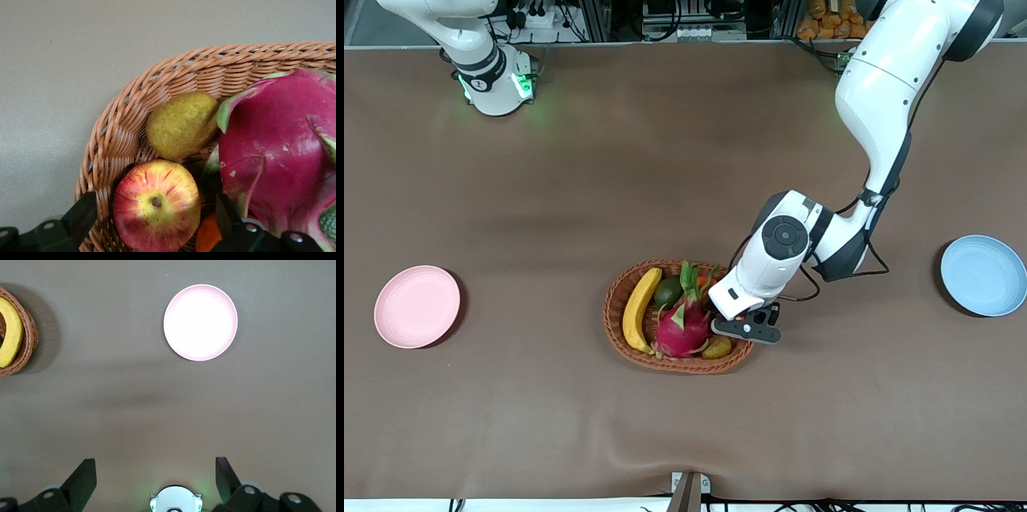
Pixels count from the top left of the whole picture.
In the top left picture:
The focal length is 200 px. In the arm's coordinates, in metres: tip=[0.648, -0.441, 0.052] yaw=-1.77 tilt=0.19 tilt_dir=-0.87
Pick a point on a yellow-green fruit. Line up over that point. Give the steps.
Yellow-green fruit: at (181, 124)
Where the gripper would land: (156, 205)
Offset right in the image: about 0.020 m
Offset up in the image: about 0.064 m
Image right, in the arm's axes = (cos(yaw), sin(yaw)) = (cos(-1.77), sin(-1.77)) = (-0.198, -0.980)
Image up, in the arm's axes = (-sin(yaw), cos(yaw)) = (0.980, -0.198)
Move = offset right * image right + offset up * image up = 0.020 * (-0.198, -0.980) + 0.064 * (0.980, -0.198) = (0.059, -0.032) m
New position = tip + move = (0.648, -0.441) + (0.059, -0.032) = (0.707, -0.473) m
Length of the move = sqrt(0.059^2 + (-0.032)^2) = 0.067 m
Lined up already (within 0.02 m)? 0.067 >= 0.02, so no
